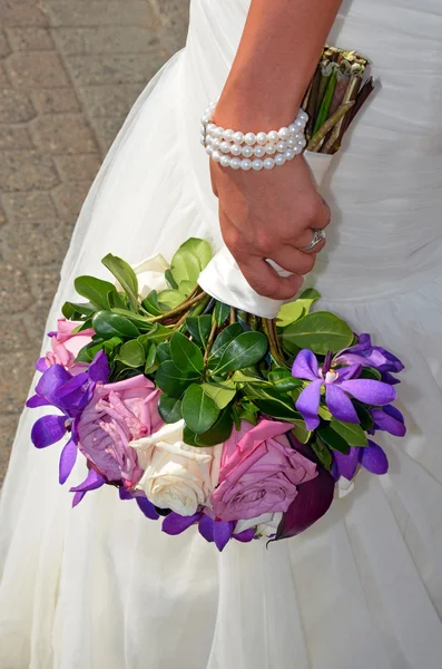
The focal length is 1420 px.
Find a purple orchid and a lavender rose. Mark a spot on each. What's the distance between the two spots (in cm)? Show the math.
Purple orchid: pixel (66, 404), depth ≈ 93.2 cm
Lavender rose: pixel (118, 427), depth ≈ 92.1 cm
Gap across the image ≈ 3.8 cm
Depth gap = 93.2 - 92.1 = 1.1 cm
Straight-line distance = √(gap across the image² + depth gap²) = √(3.8² + 1.1²) = 4.0 cm
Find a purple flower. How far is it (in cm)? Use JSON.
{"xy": [335, 389], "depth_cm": 89.4}
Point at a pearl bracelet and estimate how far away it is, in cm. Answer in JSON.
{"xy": [253, 144], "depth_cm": 86.7}
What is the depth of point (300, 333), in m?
0.958
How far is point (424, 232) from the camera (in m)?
1.054
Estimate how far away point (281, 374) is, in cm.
92.5
